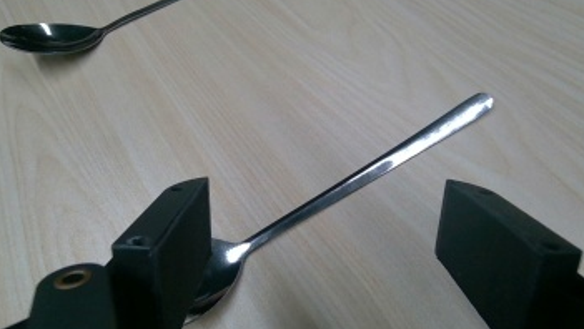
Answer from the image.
Between point <85, 140> and point <406, 235>, which is nearer the lens?
Options: point <406, 235> | point <85, 140>
point <406, 235>

how far away is point <0, 281> from the spoon near <353, 181>
Options: 15 cm | 25 cm
15 cm

What's the camera depth reading for the spoon near <353, 181>?
Options: 7 cm | 16 cm
16 cm

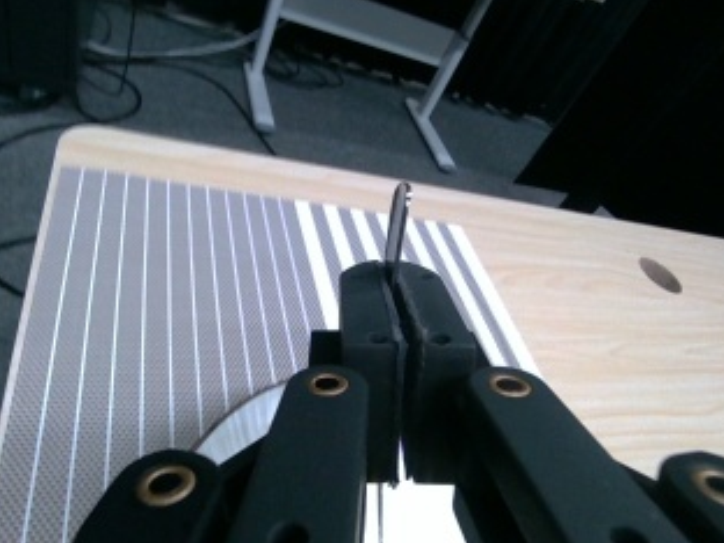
Between point <416, 326> and the striped mat near <163, 279>, which is nearer the lens?
Options: point <416, 326> | the striped mat near <163, 279>
point <416, 326>

how far away is point <93, 446> from the striped mat near <163, 279>
Options: 21 cm | 10 cm
10 cm

What's the camera depth reading for point <22, 112>?
Options: 397 cm | 225 cm | 73 cm | 128 cm
128 cm

